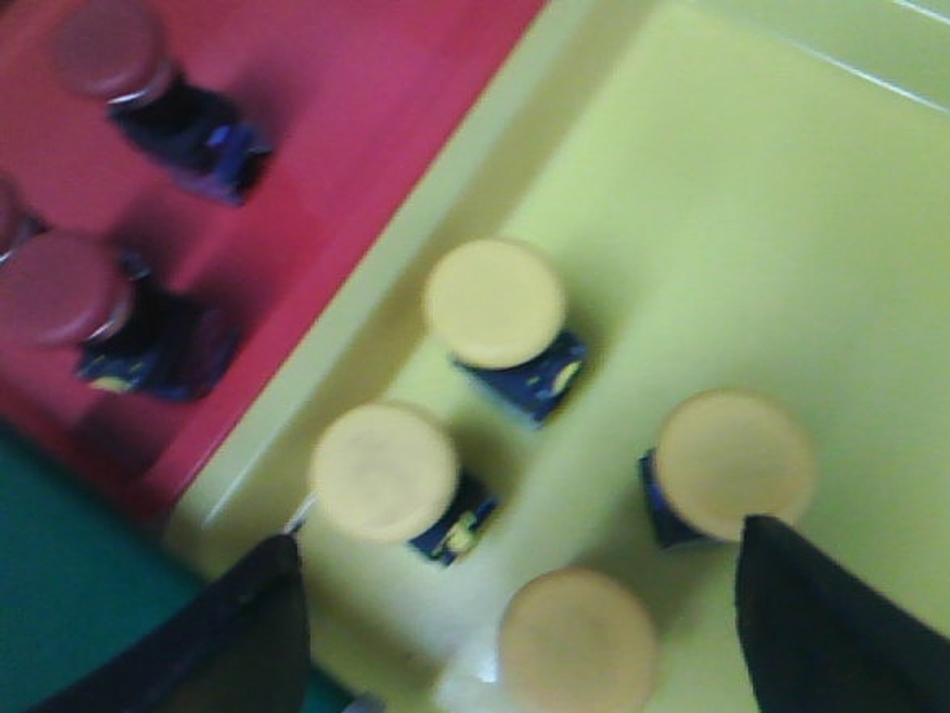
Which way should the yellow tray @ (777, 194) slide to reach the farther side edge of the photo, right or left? Left.
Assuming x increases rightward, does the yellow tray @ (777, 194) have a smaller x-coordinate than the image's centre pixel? No.
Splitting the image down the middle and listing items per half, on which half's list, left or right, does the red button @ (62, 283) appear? Left.
